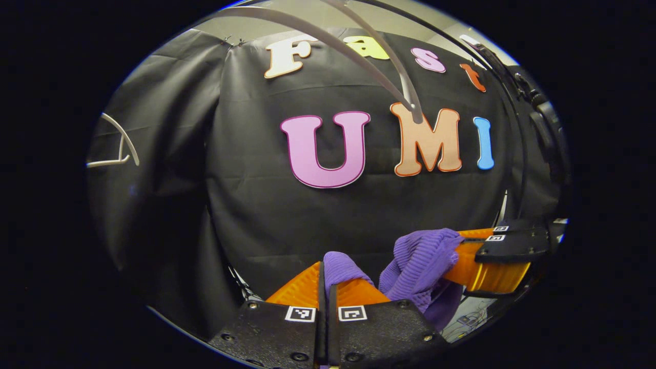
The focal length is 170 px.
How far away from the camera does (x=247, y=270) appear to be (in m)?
0.60

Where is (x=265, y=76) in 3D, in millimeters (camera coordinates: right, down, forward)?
(-272, -540, 510)

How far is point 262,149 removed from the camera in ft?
1.81

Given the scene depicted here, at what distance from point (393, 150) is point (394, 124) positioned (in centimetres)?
10.8

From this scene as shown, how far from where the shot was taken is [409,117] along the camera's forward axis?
477mm

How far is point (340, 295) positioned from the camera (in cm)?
8.4

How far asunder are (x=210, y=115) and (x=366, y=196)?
2.397 ft

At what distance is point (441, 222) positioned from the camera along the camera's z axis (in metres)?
0.56

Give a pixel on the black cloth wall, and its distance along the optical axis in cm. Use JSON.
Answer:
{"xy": [246, 215], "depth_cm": 57.3}

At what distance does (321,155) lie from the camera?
55.4 cm

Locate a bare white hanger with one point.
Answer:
(351, 54)

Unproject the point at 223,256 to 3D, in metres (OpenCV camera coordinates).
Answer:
(-0.471, 0.351, 0.561)

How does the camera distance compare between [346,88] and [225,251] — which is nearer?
[346,88]

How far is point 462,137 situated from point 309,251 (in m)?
0.83

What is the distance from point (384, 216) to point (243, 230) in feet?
1.81

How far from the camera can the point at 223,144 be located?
54.9 cm

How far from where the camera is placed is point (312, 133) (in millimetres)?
540

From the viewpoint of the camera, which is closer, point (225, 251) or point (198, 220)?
point (198, 220)

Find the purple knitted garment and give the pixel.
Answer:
(417, 261)
